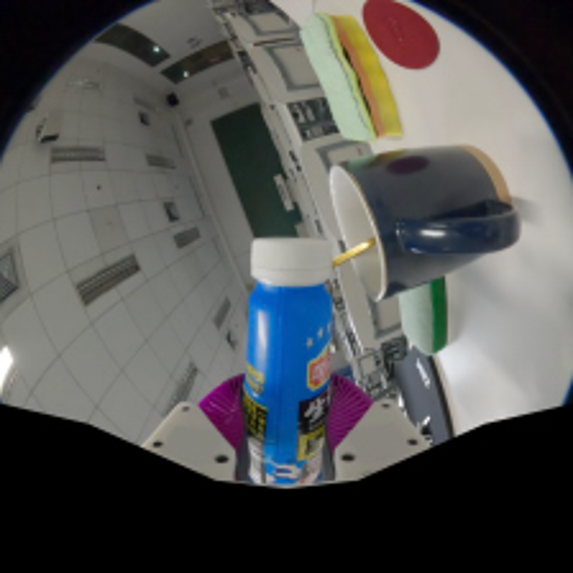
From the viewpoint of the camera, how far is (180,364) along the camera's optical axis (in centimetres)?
269.3

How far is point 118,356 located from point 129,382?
28.7 cm

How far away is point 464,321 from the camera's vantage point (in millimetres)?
179

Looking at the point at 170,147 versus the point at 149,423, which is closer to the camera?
the point at 149,423

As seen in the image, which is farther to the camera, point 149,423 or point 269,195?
point 269,195

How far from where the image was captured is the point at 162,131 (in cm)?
365.0

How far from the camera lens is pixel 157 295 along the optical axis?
271.1 centimetres

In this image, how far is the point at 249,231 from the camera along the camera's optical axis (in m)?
5.65

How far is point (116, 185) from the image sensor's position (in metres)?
2.19

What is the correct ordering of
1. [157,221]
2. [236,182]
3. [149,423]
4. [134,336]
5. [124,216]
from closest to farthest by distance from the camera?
[149,423], [134,336], [124,216], [157,221], [236,182]

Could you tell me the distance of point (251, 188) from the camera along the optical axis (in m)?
5.23

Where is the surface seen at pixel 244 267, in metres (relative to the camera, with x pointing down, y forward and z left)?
(-0.498, 6.006, 1.157)

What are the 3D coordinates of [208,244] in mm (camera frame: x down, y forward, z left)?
(-966, 4955, 1831)

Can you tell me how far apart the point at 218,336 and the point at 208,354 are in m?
0.59

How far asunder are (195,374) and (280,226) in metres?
4.04

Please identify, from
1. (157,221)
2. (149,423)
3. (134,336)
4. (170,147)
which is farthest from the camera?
(170,147)

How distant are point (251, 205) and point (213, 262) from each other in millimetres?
1741

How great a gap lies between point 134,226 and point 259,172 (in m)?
3.54

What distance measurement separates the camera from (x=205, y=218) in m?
5.21

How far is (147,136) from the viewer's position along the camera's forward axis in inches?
118.96

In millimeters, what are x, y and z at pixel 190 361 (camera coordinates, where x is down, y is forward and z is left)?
(1122, 2946, 1417)

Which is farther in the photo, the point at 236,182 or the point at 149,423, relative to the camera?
the point at 236,182

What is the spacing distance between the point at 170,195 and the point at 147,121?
2028mm
